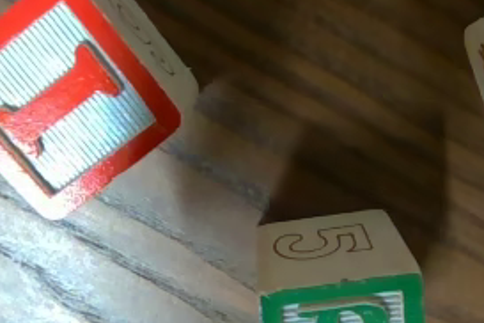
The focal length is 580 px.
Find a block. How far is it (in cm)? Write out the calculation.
Pixel: (66, 91)
Opposite edges: (4, 15), (133, 164)
Apparent span = √((133 - 4)² + (164 - 15)²) = 197 px
True span ≈ 2.9 cm
Distance = focal length · true span / apparent span = 580 · 2.9 / 197 = 8.5 cm
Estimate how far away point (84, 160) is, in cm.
9.3
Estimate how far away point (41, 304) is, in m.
0.136
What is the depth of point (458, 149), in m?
0.126
